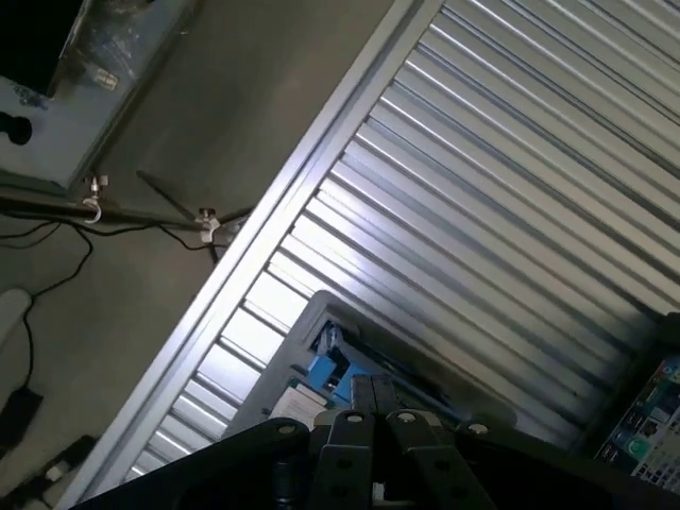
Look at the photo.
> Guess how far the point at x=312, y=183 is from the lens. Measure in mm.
374 mm
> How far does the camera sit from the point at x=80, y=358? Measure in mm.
1199 mm
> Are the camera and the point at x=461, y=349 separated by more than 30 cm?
yep
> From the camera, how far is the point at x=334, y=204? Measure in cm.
37.6 cm
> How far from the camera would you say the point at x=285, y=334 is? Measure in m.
0.375 m
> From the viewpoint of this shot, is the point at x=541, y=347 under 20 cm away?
nope
